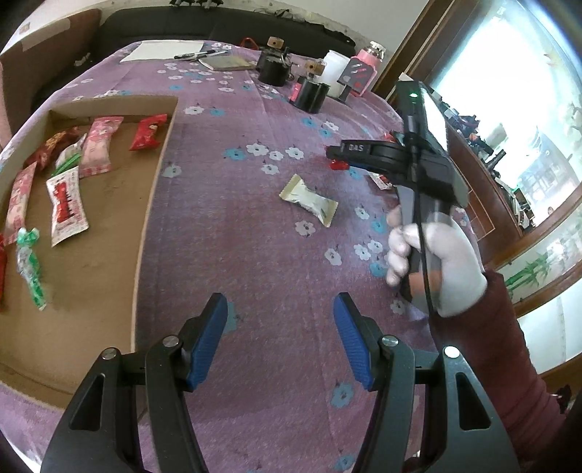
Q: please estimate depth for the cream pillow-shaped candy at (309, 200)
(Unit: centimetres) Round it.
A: 23
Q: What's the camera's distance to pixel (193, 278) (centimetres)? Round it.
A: 15
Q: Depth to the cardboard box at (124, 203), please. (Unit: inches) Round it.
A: 6
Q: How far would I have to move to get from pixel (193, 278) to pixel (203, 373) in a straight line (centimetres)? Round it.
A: 9
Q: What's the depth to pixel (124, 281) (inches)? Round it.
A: 5
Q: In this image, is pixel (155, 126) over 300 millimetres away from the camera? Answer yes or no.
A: no
